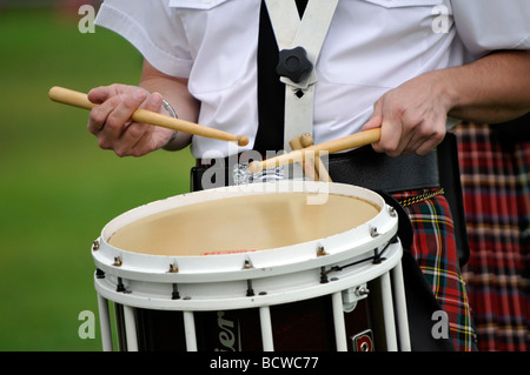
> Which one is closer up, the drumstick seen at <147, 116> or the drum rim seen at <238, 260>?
drum rim
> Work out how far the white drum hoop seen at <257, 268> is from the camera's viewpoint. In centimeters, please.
136.8
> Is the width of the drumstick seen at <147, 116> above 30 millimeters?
no
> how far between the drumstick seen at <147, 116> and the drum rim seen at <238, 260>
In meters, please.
0.376
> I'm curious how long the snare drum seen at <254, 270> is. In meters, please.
0.369
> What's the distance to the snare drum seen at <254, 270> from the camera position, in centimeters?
136.7
